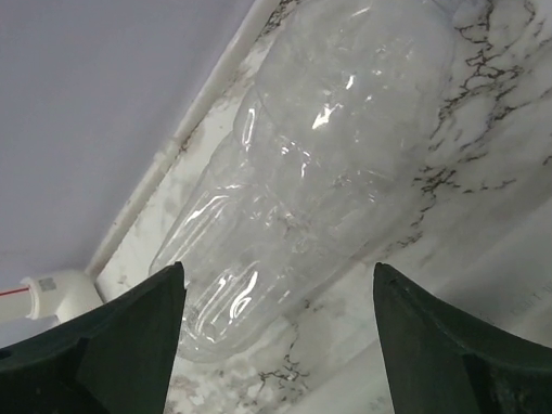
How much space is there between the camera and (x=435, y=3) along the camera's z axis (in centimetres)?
16.2

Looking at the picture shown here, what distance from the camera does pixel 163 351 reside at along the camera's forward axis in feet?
0.409

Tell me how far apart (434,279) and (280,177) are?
0.300 feet

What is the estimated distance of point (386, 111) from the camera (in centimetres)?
17.9

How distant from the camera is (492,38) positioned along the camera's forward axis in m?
0.150

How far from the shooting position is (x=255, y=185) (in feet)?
0.761

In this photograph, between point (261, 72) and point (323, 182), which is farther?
point (261, 72)

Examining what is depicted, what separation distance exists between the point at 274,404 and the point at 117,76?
0.652 feet

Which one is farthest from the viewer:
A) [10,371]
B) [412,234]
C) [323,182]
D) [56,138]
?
[56,138]

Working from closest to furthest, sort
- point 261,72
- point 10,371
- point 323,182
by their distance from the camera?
point 10,371 < point 323,182 < point 261,72

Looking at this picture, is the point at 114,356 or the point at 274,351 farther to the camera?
the point at 274,351

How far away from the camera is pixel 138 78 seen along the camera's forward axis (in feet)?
0.782

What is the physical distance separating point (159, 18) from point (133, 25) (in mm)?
13

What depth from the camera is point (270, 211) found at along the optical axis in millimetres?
226

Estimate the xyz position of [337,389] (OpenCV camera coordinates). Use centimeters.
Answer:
(2.6, 7.6, 17.3)

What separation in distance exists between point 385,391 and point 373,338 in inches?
1.30

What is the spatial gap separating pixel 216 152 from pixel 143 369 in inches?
6.30

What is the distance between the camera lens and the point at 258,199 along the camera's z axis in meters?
0.231

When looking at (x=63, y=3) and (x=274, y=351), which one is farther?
(x=274, y=351)

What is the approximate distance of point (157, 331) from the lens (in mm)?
121

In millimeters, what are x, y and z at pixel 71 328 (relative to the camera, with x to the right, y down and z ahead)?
(-45, 27, 93)

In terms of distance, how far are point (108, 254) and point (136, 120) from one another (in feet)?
0.429

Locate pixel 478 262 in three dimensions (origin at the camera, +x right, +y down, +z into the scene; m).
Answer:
(0.069, 0.019, 0.141)
